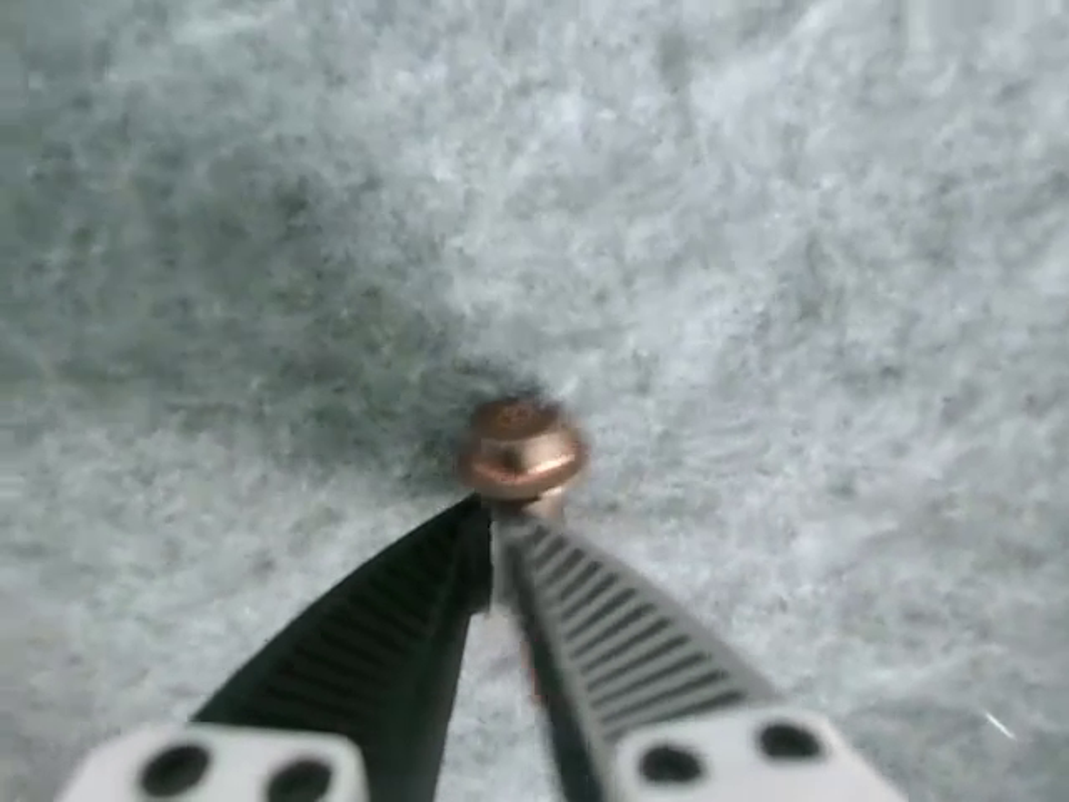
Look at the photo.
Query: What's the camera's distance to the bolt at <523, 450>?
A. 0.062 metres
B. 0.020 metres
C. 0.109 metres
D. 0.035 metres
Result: C
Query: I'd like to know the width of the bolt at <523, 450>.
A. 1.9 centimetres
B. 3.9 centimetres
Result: A
